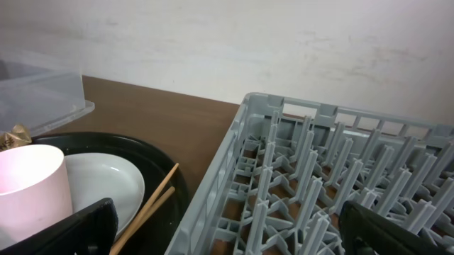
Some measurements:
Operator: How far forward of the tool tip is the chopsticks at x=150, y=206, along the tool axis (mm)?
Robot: approximately 144 mm
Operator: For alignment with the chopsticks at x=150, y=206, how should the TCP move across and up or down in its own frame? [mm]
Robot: left by 93 mm; down by 136 mm
